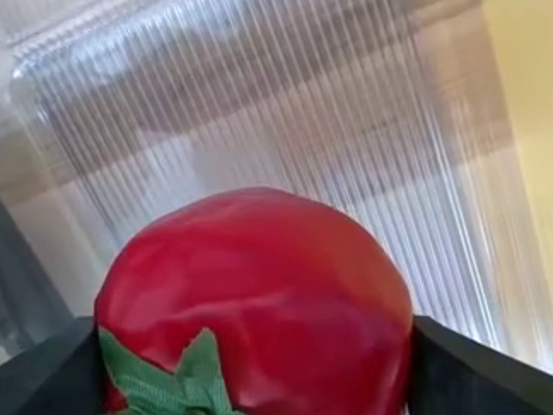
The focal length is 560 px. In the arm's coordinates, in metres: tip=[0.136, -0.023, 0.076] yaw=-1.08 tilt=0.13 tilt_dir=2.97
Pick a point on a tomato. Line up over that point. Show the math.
Tomato: at (255, 292)
Going straight down, the gripper lands at: (253, 347)
Gap right in the image ≈ 0.000 m
Gap up in the image ≈ 0.021 m
Image right, in the arm's axes = (cos(yaw), sin(yaw)) = (cos(-1.08), sin(-1.08)) = (0.471, -0.882)
Image up, in the arm's axes = (-sin(yaw), cos(yaw)) = (0.882, 0.471)
Move = gap right · image right + gap up · image up = 0.000 · (0.471, -0.882) + 0.021 · (0.882, 0.471) = (0.019, 0.010) m
Goal = tip + move = (0.136, -0.023) + (0.019, 0.010) = (0.155, -0.013) m
Distance to move = √(0.019² + 0.010²) = 0.021 m
Lined up already (within 0.02 m)? 0.021 ≥ 0.02, so no
